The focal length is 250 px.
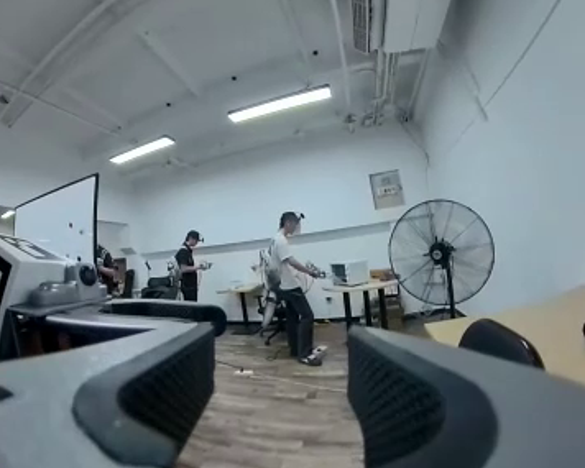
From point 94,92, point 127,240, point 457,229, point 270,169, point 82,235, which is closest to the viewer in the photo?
point 82,235

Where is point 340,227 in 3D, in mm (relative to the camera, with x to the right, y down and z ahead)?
(782, -99, 3972)

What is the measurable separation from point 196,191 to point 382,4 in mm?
4265

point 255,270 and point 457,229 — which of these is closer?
point 457,229

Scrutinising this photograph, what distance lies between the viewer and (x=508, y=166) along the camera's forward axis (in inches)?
64.08

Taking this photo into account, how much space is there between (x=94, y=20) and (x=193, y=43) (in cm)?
109.9

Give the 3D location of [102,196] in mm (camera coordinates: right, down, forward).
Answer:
(-3890, -715, 4268)

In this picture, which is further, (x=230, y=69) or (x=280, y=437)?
(x=230, y=69)

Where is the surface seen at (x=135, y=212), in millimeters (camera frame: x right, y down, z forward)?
(-3581, -441, 5057)

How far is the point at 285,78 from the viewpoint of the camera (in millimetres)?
2944

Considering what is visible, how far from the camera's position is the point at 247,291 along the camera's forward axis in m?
3.80

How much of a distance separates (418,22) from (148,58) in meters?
2.89

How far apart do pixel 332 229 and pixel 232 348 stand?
235.1cm

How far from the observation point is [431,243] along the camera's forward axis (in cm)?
178.9

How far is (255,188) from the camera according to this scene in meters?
4.34

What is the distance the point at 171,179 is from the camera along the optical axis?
4.83 metres

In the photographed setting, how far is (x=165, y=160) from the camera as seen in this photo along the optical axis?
4.38m

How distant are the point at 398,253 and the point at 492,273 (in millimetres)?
1213

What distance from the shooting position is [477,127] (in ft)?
6.39

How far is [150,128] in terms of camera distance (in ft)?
11.54

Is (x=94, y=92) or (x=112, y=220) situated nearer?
(x=94, y=92)

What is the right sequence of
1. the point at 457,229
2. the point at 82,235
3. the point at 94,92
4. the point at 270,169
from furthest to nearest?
the point at 270,169 → the point at 94,92 → the point at 457,229 → the point at 82,235

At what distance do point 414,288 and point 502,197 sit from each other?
1.14 m
